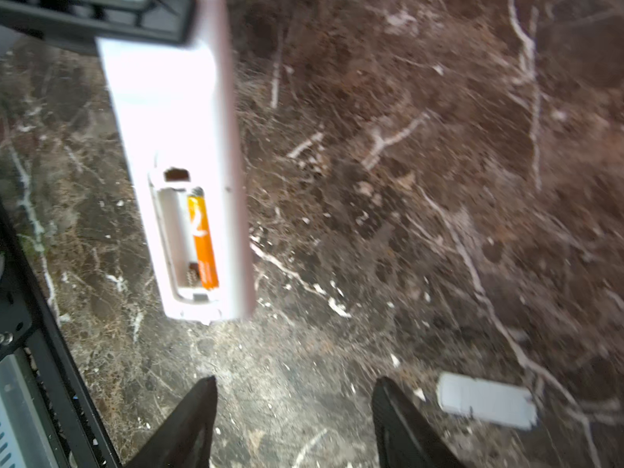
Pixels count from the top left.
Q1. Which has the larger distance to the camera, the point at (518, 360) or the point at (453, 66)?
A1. the point at (453, 66)

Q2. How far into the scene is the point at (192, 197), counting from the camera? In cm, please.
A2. approximately 11.1 centimeters

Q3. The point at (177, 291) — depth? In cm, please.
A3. approximately 12.5 centimeters

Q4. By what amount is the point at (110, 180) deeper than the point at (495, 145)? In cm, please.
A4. approximately 5.3 centimeters

